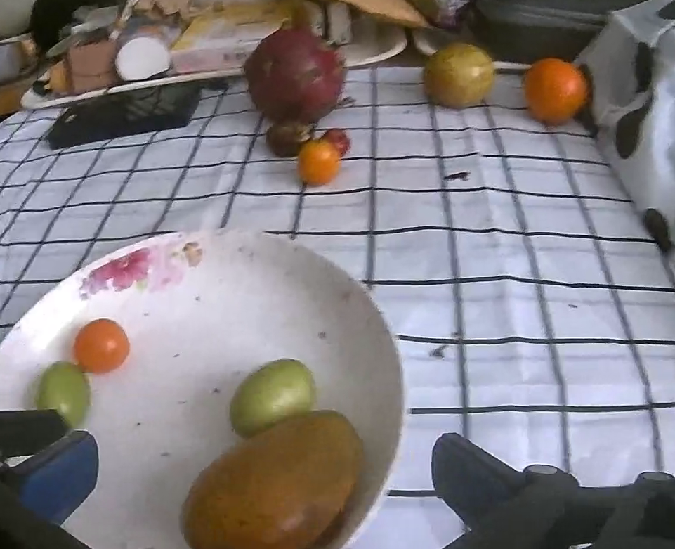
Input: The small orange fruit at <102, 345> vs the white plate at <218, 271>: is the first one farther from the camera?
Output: No.
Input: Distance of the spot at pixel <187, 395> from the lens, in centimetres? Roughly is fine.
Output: 23 centimetres.
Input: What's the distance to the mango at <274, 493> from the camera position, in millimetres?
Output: 159 millimetres.
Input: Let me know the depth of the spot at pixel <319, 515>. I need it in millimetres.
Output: 160 millimetres.
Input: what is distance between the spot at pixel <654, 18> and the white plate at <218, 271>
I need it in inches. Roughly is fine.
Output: 15 inches.
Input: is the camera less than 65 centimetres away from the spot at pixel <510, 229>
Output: Yes.
